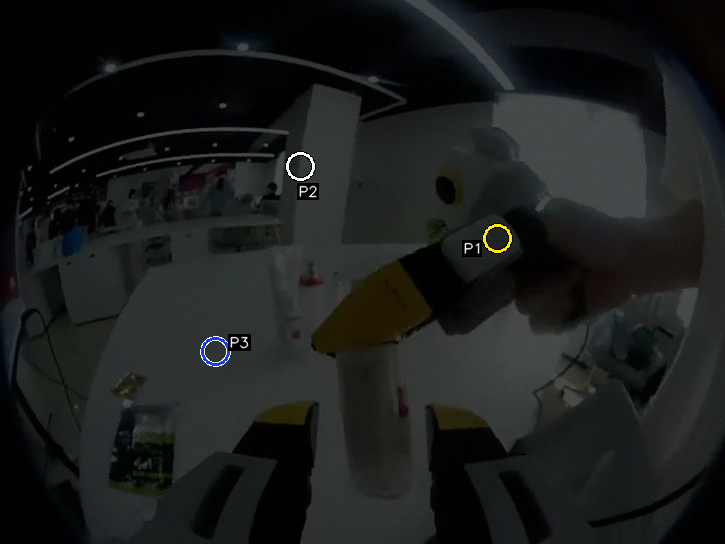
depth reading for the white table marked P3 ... 36.0 cm
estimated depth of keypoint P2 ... 227.8 cm
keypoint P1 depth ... 8.6 cm
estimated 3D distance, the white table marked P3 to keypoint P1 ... 45.3 cm
